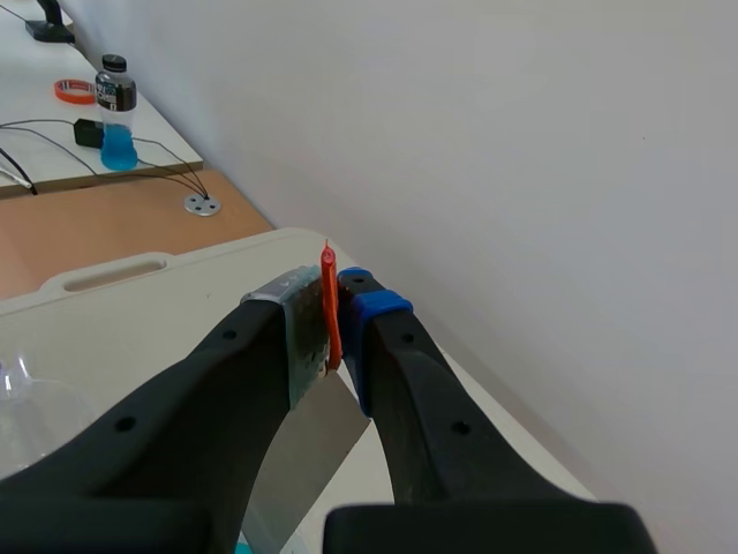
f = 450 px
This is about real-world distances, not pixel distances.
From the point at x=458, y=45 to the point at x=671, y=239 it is 34.8 cm.
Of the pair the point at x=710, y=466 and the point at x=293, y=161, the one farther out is the point at x=293, y=161.
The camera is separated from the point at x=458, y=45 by 57.9 cm.
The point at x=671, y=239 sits 48.0 cm from the camera.
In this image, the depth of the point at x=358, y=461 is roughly 41.9 cm.
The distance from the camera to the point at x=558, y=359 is 61.1 cm.
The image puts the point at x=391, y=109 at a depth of 67.8 cm.
